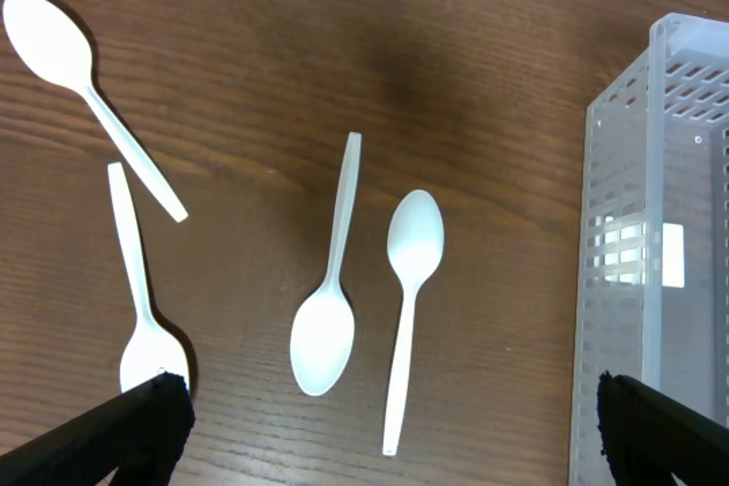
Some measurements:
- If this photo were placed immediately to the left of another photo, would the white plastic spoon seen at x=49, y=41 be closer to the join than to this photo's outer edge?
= no
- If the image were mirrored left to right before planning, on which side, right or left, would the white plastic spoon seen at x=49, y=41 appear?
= right
